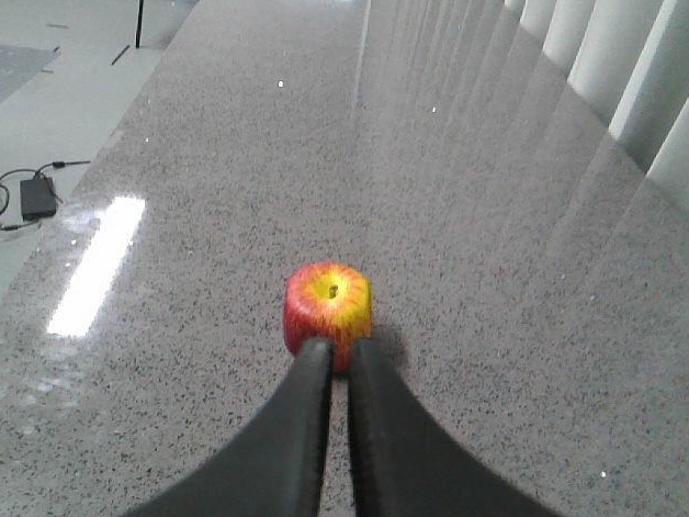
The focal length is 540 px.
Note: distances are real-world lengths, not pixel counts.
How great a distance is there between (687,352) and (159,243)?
0.464 meters

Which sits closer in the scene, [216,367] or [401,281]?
[216,367]

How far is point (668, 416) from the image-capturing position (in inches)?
16.17

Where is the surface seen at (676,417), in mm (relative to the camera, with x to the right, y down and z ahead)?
(247, 119, 411)

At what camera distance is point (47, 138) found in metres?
2.139

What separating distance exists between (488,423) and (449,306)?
11.3 cm

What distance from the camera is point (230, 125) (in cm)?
66.4

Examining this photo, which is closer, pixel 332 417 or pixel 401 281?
pixel 332 417

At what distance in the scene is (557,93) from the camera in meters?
0.880

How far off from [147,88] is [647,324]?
641mm

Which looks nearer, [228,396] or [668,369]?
[228,396]

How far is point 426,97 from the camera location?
80.6cm

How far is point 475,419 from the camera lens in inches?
15.23

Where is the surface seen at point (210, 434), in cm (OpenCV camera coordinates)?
(-8.6, 11.3, 35.2)

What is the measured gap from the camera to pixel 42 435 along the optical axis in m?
0.337

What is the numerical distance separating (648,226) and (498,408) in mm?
341

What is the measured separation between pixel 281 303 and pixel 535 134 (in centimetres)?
49.2

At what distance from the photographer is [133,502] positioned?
0.315 meters

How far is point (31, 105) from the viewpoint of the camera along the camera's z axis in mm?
2311

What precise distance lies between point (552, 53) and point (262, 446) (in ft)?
3.593

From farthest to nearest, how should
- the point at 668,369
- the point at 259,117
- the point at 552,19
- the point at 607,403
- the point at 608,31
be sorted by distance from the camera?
1. the point at 552,19
2. the point at 608,31
3. the point at 259,117
4. the point at 668,369
5. the point at 607,403

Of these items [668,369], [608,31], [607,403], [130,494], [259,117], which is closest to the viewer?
[130,494]

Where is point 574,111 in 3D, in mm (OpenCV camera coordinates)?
(353, -227, 833)
